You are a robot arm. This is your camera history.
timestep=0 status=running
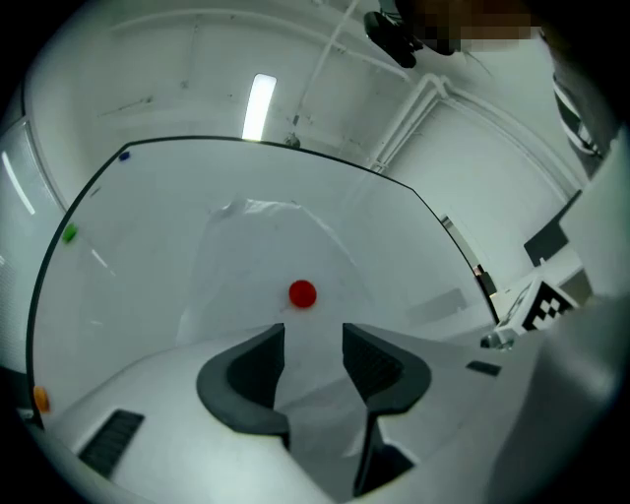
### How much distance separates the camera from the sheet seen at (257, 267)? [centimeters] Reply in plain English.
It's 15 centimetres away.

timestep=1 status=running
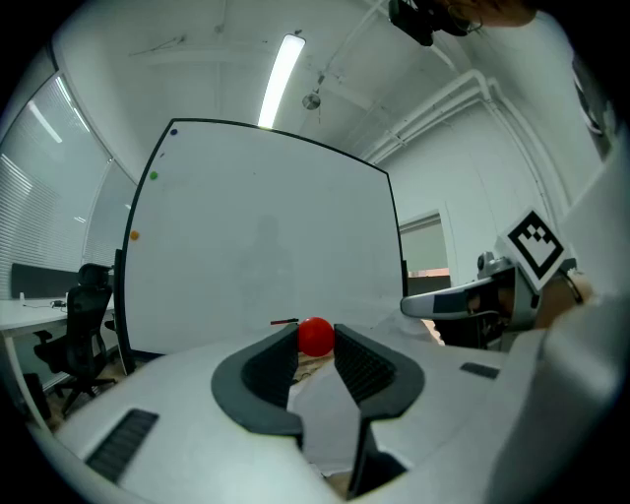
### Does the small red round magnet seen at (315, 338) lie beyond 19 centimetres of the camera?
No

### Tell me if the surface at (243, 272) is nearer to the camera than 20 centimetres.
No

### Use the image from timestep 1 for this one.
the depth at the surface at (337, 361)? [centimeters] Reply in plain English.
The surface at (337, 361) sits about 9 centimetres away.

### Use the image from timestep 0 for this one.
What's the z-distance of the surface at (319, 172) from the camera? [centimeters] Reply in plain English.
Approximately 34 centimetres.

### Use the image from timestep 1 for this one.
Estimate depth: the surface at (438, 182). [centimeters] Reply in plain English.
About 141 centimetres from the camera.

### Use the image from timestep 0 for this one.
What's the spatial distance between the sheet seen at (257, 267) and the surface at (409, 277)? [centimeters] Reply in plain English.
Approximately 25 centimetres.

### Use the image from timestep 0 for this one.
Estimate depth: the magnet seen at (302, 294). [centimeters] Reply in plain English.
I'd estimate 15 centimetres.

